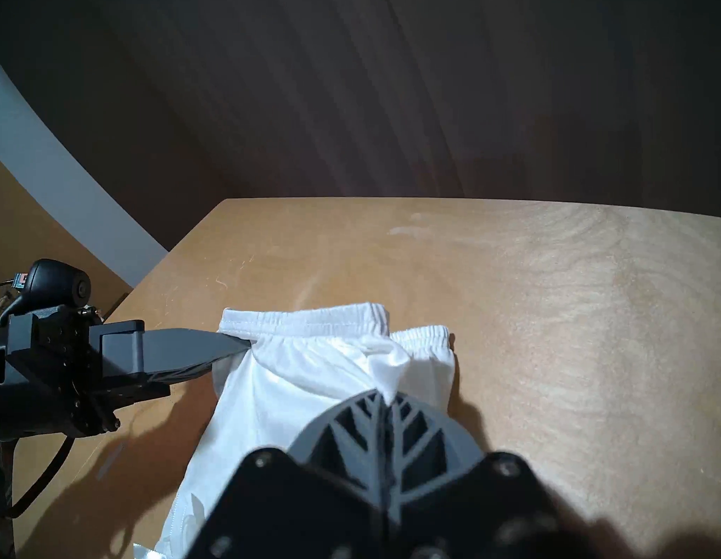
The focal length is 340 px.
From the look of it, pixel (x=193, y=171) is 79.0 inches from the camera.
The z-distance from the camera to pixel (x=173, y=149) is 75.5 inches.
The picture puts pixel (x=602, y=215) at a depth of 7.8 inches.
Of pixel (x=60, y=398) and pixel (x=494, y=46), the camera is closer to pixel (x=60, y=398).
